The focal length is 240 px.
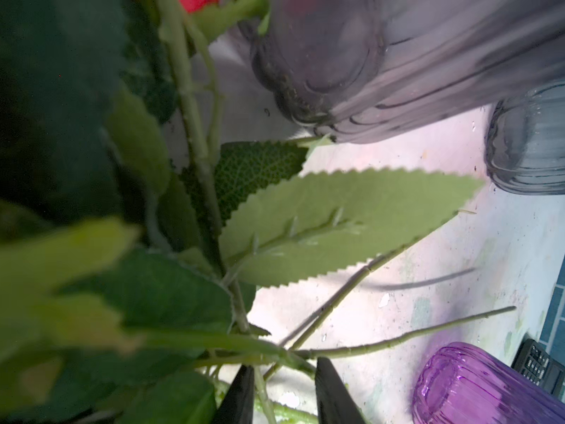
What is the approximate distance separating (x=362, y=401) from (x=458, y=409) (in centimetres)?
9.1

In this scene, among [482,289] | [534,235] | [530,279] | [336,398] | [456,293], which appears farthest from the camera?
[530,279]

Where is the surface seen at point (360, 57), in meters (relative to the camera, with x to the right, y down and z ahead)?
(0.022, -0.040, 0.070)

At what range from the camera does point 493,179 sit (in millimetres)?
234

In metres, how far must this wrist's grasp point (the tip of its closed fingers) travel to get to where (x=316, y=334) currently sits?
0.06

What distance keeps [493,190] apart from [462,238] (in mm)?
65

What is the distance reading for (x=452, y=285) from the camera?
0.765 feet

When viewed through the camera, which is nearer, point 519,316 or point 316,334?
point 316,334

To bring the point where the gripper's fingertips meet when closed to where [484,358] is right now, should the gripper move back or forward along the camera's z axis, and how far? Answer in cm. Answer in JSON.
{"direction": "forward", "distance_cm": 12.1}

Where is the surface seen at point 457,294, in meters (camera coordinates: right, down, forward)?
(0.184, 0.082, 0.241)

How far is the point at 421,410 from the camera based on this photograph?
21.4cm

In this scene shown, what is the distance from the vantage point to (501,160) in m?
0.21

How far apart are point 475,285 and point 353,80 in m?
0.29

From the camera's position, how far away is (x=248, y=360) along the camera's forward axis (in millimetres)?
89

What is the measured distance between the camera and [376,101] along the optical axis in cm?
7.9

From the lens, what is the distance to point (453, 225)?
0.707ft

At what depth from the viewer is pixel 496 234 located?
268mm

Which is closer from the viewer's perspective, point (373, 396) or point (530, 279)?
point (373, 396)

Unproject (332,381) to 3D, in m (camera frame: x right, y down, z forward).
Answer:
(0.016, 0.051, 0.073)

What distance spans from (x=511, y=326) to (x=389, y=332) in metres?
0.33

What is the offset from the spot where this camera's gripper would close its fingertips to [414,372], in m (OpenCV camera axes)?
(0.131, 0.090, 0.131)

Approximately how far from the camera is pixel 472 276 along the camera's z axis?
0.830 feet

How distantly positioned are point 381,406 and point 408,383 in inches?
1.55

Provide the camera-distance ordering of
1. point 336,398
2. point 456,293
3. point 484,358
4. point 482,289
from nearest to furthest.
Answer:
point 336,398, point 484,358, point 456,293, point 482,289

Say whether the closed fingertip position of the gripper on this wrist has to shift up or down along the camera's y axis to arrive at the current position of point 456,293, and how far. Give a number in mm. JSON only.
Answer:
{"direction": "down", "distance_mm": 22}

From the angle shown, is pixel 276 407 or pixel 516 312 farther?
pixel 516 312

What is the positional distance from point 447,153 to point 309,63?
16.8 centimetres
